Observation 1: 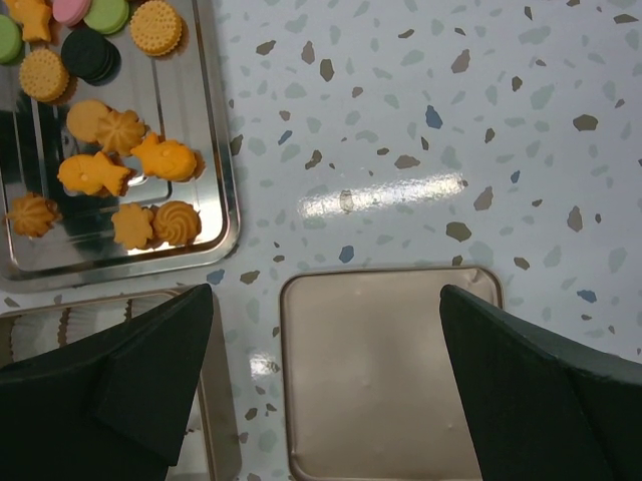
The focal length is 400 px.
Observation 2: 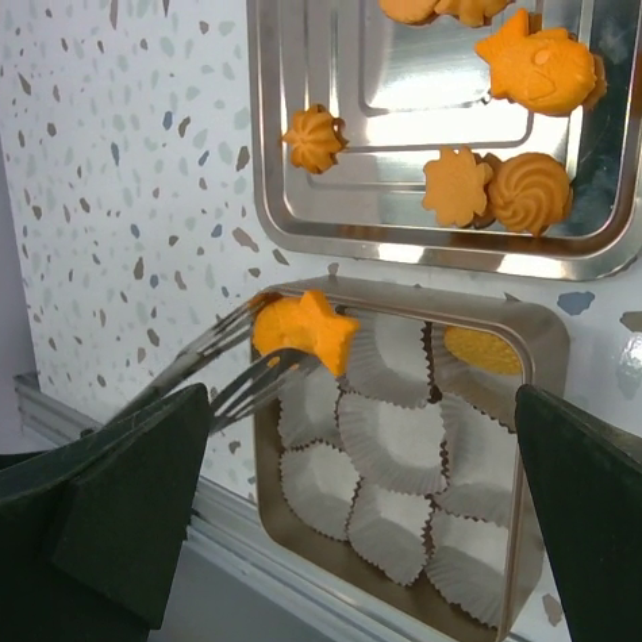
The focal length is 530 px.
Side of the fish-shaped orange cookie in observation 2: right.
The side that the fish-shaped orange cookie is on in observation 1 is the left.
